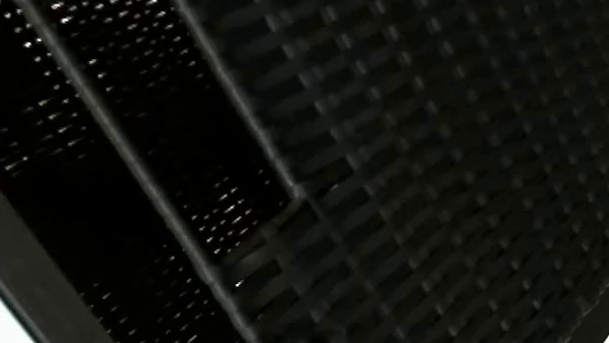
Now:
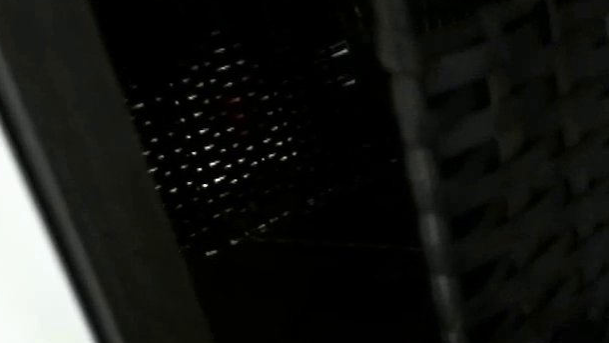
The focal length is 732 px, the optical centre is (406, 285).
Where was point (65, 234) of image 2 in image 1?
out of view
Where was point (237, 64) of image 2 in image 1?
[239, 204]
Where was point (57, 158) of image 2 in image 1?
out of view
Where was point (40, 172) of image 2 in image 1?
out of view
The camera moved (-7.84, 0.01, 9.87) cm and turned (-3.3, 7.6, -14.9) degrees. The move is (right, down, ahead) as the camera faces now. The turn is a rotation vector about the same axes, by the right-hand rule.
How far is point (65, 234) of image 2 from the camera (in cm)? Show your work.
Same point in image 1: out of view, so can't triangulate
Depth by eye ≈ 11.2 cm
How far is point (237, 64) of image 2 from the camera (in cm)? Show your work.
Same point in image 1: (239, 204)
Lens distortion: small
Corrected for the turn = (239, 204) rotated by (3.3, -7.6, 14.9) degrees = (166, 102)
Disparity in x = 166 - 237 = -71 px
Pixels from centre = 166 - 406 = -240 px
Depth = (focal length * move right - pixels from centre * move ahead) / disparity = (732 * (-7.84) - (-240) * 9.87) / (-71) = (-5738.88 - (-2368.8)) / (-71) = -3370.08 / (-71) = 47.5 cm
